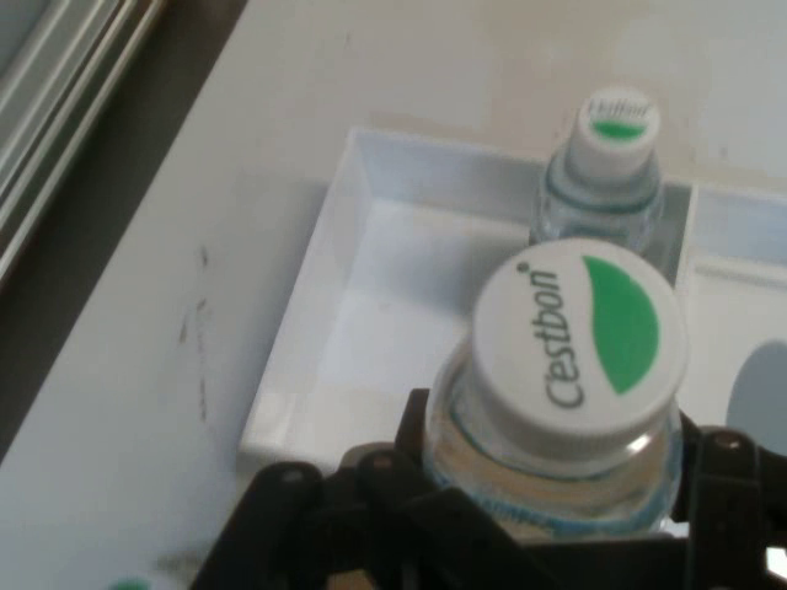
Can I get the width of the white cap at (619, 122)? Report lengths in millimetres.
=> 31
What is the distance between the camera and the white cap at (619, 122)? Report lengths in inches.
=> 11.3
